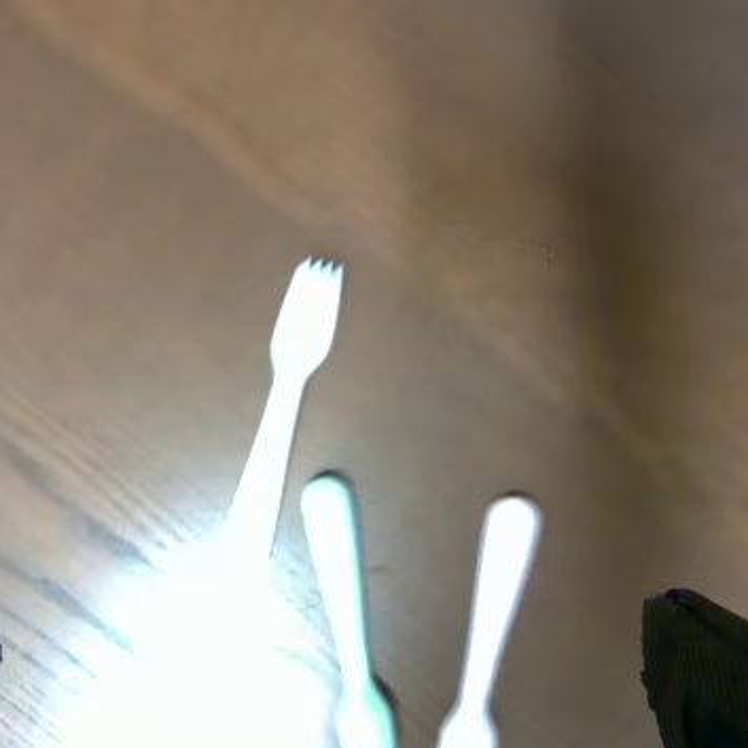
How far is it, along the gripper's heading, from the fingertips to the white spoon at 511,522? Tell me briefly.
I'd say 20.6 cm.
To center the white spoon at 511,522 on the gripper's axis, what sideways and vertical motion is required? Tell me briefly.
Go 10.1 cm right and 14.0 cm down.
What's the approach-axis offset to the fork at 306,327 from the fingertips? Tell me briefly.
25.2 cm forward.
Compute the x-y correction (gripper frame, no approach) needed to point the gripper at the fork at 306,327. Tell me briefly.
You'd move 0.1 cm left and 5.5 cm down.
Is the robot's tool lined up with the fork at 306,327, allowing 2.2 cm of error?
no
